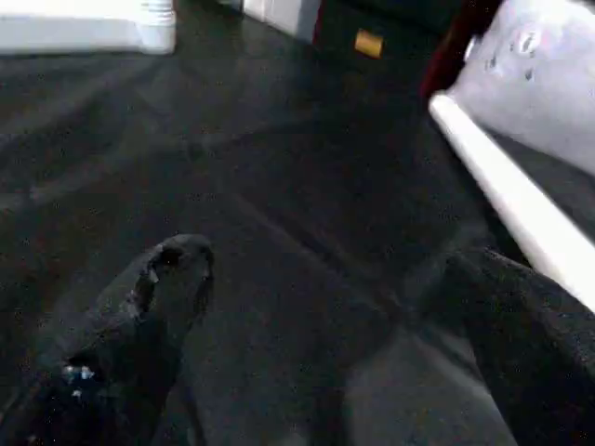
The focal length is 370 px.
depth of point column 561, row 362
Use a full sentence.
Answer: Seen from the camera, point column 561, row 362 lies at a depth of 0.062m.
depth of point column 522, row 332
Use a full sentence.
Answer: Seen from the camera, point column 522, row 332 lies at a depth of 0.070m.
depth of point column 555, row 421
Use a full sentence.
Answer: Seen from the camera, point column 555, row 421 lies at a depth of 0.063m.
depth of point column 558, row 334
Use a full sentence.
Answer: Seen from the camera, point column 558, row 334 lies at a depth of 0.063m.
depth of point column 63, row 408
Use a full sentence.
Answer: Seen from the camera, point column 63, row 408 lies at a depth of 0.052m.
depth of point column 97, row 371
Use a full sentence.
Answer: Seen from the camera, point column 97, row 371 lies at a depth of 0.057m.
